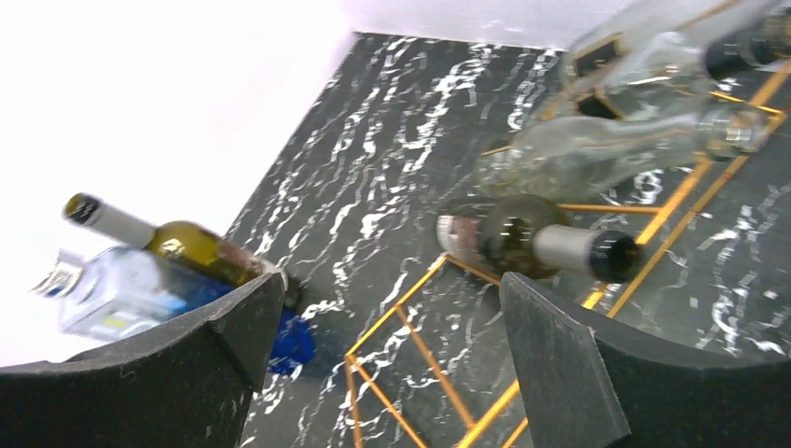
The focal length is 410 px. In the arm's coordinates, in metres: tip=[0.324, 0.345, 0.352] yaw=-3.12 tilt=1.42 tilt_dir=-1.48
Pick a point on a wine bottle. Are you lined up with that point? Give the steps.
Wine bottle: pixel (509, 233)
Where the gripper would land if it went straight down: (517, 396)
Error right in the picture ~ 0.036 m
Error up in the picture ~ 0.091 m
Picture right, in the arm's axes = (cos(yaw), sin(yaw)) = (cos(-3.12), sin(-3.12)) = (-1.000, -0.022)
Picture up, in the arm's axes = (-sin(yaw), cos(yaw)) = (0.022, -1.000)
Move = error right * picture right + error up * picture up = 0.036 * (-1.000, -0.022) + 0.091 * (0.022, -1.000) = (-0.034, -0.092) m
New position = tip + move = (0.324, 0.345) + (-0.034, -0.092) = (0.290, 0.253) m
Distance to move = sqrt((-0.034)**2 + (-0.092)**2) = 0.098 m
Lined up (within 0.02 m)? 0.098 >= 0.02, so no
